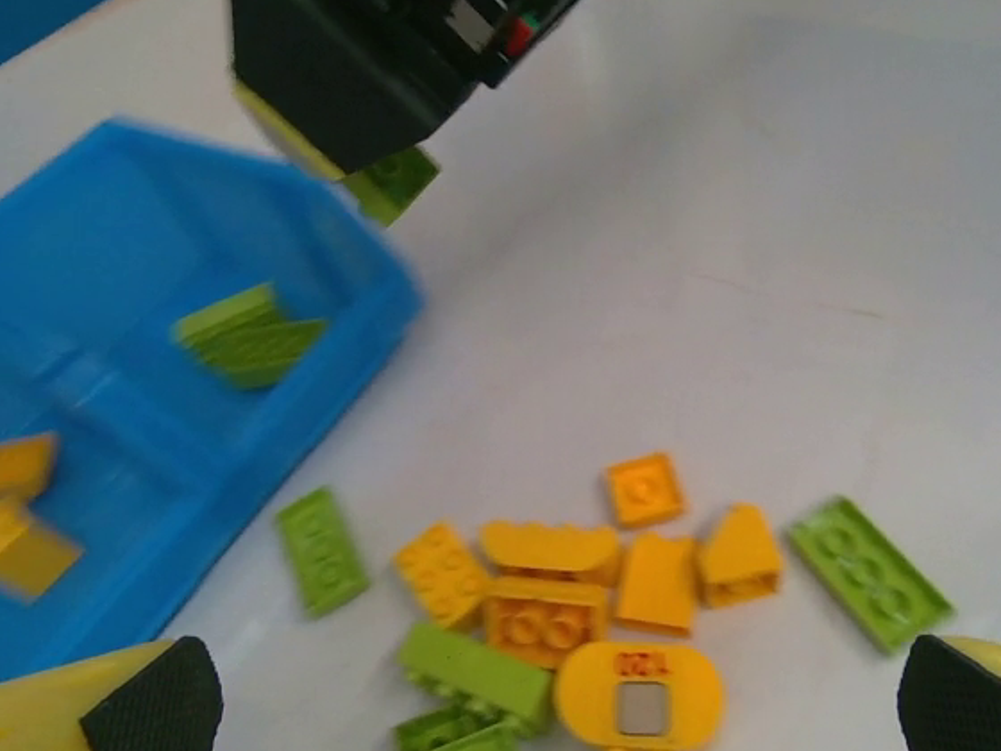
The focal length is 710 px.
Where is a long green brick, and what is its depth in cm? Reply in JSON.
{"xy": [449, 664], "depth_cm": 28.3}
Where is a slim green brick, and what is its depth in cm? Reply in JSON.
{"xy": [251, 306], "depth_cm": 43.6}
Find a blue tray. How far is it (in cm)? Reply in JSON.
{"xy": [143, 226], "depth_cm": 48.4}
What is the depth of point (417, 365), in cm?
42.4
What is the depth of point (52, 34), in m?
0.52
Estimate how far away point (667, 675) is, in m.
0.26
